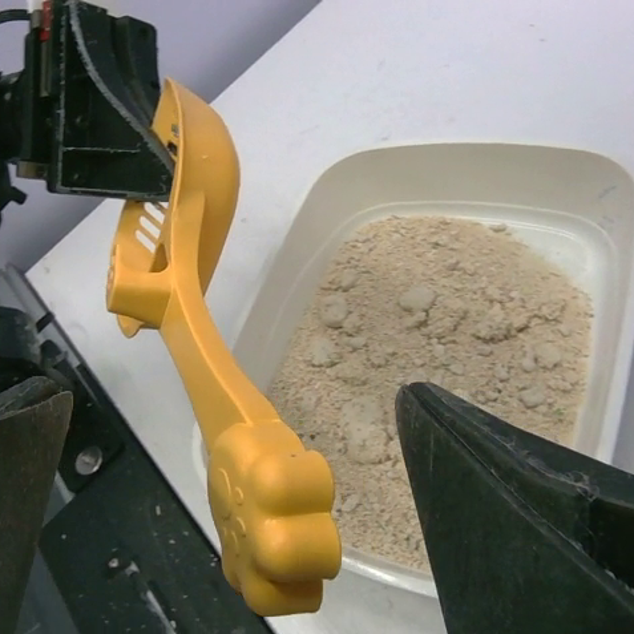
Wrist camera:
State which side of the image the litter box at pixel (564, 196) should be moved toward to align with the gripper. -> left
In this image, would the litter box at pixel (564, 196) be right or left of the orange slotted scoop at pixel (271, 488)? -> right
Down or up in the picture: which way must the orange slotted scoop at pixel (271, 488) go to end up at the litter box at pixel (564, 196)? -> up
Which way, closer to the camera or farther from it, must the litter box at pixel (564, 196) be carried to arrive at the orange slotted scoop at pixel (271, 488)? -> closer
